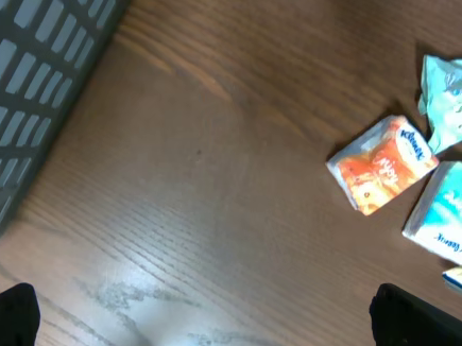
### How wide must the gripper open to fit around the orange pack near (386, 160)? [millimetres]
Somewhere near 75 mm.

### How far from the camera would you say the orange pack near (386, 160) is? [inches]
Close to 10.8 in.

